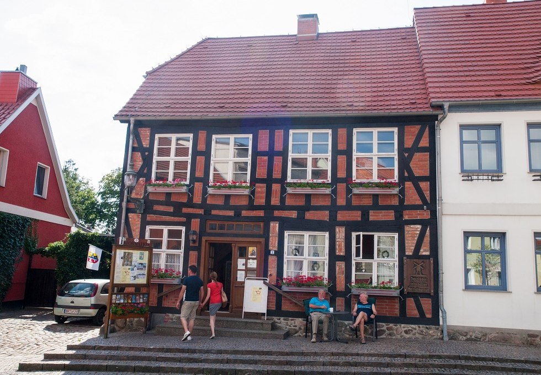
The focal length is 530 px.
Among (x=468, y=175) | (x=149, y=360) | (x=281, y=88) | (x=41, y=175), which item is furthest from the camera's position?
(x=41, y=175)

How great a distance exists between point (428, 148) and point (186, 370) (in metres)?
8.01

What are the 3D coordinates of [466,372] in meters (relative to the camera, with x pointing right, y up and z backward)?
(3.62, -3.41, -9.70)

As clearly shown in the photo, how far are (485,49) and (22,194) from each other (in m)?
16.8

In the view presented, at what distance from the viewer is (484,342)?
12.2 m

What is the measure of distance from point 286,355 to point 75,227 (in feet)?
63.2

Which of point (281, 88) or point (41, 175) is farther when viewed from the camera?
point (41, 175)

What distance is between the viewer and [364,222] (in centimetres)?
1352

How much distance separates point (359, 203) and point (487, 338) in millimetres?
4379

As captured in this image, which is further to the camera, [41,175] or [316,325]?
[41,175]

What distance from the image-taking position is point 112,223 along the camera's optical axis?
4362cm

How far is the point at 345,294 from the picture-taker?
43.6 ft

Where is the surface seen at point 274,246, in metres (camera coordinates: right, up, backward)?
(0.11, -1.54, -13.88)

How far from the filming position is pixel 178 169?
14.9 m

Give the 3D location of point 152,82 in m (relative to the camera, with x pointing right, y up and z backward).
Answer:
(-3.77, 3.35, -16.73)

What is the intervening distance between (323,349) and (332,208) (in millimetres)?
3936

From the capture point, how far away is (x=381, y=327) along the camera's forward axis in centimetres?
1286

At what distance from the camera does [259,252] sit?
555 inches

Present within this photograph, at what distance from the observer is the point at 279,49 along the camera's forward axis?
704 inches

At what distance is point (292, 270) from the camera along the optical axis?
13.8 metres

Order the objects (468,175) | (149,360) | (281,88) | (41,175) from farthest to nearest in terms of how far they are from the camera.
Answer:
1. (41,175)
2. (281,88)
3. (468,175)
4. (149,360)

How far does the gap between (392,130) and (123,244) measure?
7.45m

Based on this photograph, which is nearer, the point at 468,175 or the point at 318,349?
the point at 318,349
